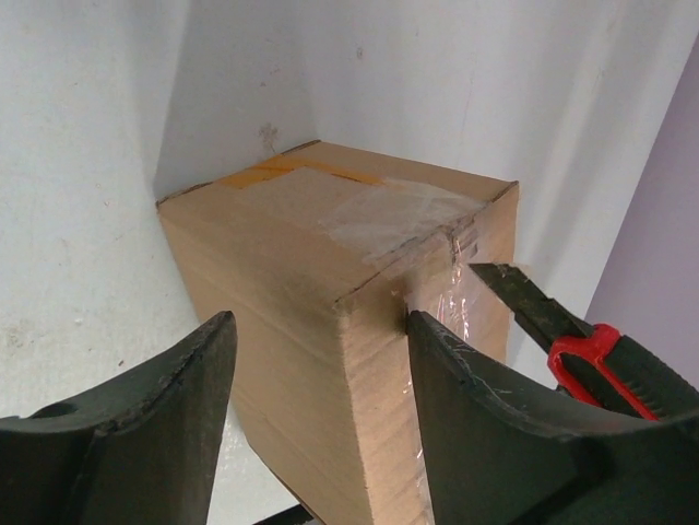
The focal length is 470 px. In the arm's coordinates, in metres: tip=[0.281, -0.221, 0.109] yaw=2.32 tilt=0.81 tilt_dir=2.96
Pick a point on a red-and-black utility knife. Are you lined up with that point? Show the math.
Red-and-black utility knife: pixel (606, 371)
Where the gripper would land if lowered vertically: (321, 319)
Gap right in the image ≈ 0.047 m
Gap up in the image ≈ -0.003 m
Image right, in the arm's axes = (cos(yaw), sin(yaw)) = (cos(2.32), sin(2.32)) = (-0.681, 0.732)
Image up, in the arm's axes = (-sin(yaw), cos(yaw)) = (-0.732, -0.681)
Move = gap right × image right + gap up × image up = 0.047 × (-0.681, 0.732) + (-0.003) × (-0.732, -0.681) = (-0.030, 0.036) m
Goal = tip + move = (0.281, -0.221) + (-0.030, 0.036) = (0.251, -0.185) m
Distance to move = √((-0.030)² + 0.036²) = 0.047 m
Lined up (within 0.02 m)? 0.047 ≥ 0.02, so no
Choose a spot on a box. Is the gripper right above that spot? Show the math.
Box: pixel (327, 240)
Where the gripper would land if lowered vertically: (321, 319)
Gap right in the image ≈ 0.011 m
Gap up in the image ≈ 0.022 m
Image right, in the arm's axes = (cos(yaw), sin(yaw)) = (cos(2.32), sin(2.32)) = (-0.681, 0.732)
Image up, in the arm's axes = (-sin(yaw), cos(yaw)) = (-0.732, -0.681)
Move = gap right × image right + gap up × image up = 0.011 × (-0.681, 0.732) + 0.022 × (-0.732, -0.681) = (-0.024, -0.007) m
Goal = tip + move = (0.281, -0.221) + (-0.024, -0.007) = (0.257, -0.228) m
Distance to move = √((-0.024)² + (-0.007)²) = 0.025 m
Lined up (within 0.02 m)? 0.025 ≥ 0.02, so no
